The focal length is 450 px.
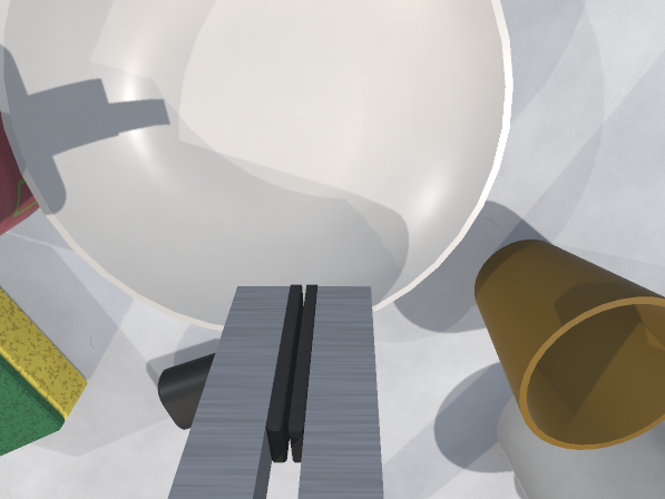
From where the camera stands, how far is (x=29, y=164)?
0.554 feet

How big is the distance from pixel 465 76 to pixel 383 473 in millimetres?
255

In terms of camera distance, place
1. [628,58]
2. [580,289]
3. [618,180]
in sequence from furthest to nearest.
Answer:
[618,180] > [628,58] > [580,289]

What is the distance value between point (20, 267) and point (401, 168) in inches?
7.51

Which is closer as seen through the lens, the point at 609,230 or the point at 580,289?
the point at 580,289

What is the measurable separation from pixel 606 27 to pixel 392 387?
0.706 feet

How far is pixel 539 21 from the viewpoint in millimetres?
195

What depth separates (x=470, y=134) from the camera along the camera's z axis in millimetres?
188

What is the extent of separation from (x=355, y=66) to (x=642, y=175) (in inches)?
6.25

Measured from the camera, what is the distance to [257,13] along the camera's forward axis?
182mm

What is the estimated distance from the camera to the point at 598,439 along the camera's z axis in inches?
7.70

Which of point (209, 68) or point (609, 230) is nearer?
point (209, 68)

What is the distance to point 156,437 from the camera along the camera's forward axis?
275 mm

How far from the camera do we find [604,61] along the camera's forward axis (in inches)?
8.05

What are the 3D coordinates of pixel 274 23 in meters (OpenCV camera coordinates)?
(-0.024, -0.092, 0.184)

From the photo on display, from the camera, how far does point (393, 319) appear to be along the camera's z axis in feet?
0.833

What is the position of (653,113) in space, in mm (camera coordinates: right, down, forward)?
(156, -66, 216)
